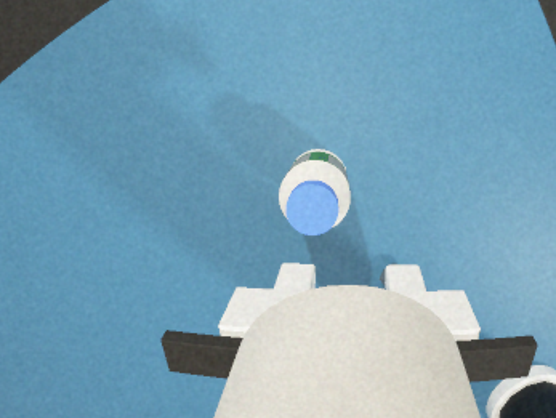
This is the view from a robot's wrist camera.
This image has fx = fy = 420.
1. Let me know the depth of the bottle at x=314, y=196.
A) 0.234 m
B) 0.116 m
A)
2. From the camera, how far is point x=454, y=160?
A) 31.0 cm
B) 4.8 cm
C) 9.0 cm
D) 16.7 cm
A)
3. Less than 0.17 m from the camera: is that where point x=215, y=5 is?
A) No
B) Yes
A)
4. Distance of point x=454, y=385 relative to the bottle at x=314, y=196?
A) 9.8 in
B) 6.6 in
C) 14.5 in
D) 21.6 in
B)
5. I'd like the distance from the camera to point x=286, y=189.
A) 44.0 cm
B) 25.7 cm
B)
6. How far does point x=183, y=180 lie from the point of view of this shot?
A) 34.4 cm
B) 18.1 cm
A)
